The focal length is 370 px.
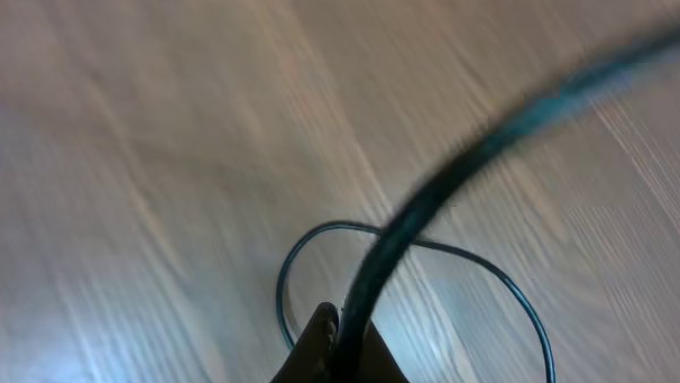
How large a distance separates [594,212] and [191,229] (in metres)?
0.33

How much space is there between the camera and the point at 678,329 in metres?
0.29

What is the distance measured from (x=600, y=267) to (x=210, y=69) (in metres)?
0.36

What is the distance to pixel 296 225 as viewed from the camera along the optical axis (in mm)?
282

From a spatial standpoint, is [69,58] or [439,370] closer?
[439,370]

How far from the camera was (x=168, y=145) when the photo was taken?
0.29m

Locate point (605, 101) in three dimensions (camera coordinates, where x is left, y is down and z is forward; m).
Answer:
(-0.243, -0.082, 0.327)

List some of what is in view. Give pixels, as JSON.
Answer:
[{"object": "thin black flexible cable", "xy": [468, 161]}]

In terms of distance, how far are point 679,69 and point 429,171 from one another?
0.899ft

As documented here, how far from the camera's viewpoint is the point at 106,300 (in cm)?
26.1

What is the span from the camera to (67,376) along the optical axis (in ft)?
0.82

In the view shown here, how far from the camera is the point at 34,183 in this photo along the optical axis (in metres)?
0.27

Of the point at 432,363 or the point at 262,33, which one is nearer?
the point at 432,363

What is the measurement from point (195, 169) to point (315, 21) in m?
0.16

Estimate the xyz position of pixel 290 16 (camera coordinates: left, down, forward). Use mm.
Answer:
(43, -151, 315)

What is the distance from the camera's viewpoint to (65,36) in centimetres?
29.5

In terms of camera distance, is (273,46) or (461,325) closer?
(461,325)

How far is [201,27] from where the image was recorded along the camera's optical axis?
30.6 cm
